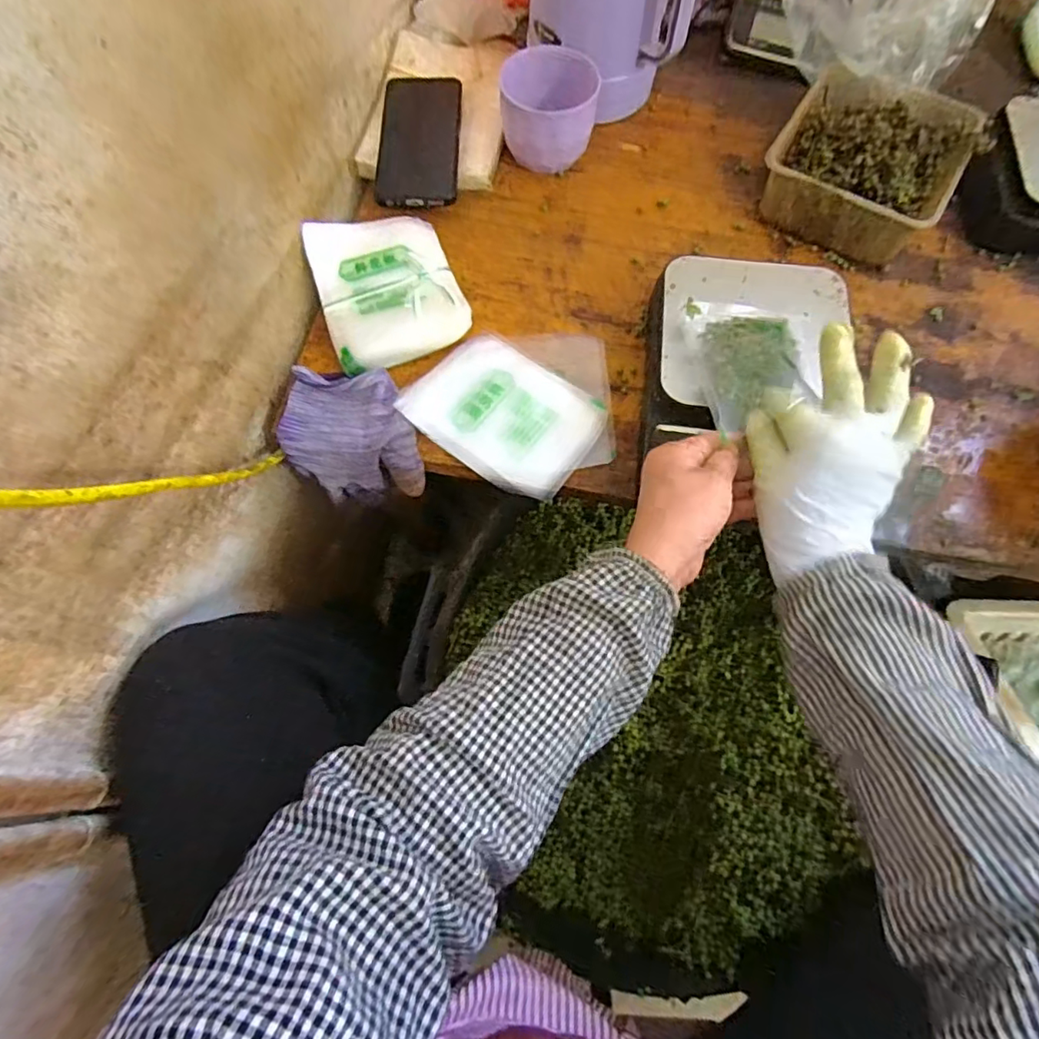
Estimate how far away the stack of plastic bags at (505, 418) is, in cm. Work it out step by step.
Edge pixels: (399, 411), (609, 413)
Actual size across the view ≈ 17.0 cm
Size in the image = √((609 − 399)² + (413 − 411)²) = 210 px
Focal length ≈ 580 px
Distance from the camera = focal length × actual size / size in the image = 580 × 17.0 / 210 = 47.0 cm
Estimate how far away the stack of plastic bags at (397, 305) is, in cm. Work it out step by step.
Edge pixels: (368, 221), (411, 362)
Actual size across the view ≈ 12.7 cm
Size in the image = √((411 − 368)² + (362 − 221)²) = 147 px
Distance from the camera = focal length × actual size / size in the image = 580 × 12.7 / 147 = 50.1 cm
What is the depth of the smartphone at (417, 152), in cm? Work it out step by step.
Edge pixels: (421, 78), (414, 208)
Actual size across the view ≈ 12.7 cm
Size in the image = √((421 − 414)² + (208 − 78)²) = 130 px
Distance from the camera = focal length × actual size / size in the image = 580 × 12.7 / 130 = 56.7 cm
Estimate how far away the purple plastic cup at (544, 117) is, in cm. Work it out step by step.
Edge pixels: (550, 44), (550, 174)
Actual size across the view ≈ 12.5 cm
Size in the image = 174 − 44 = 130 px
Distance from the camera = focal length × actual size / size in the image = 580 × 12.5 / 130 = 55.8 cm
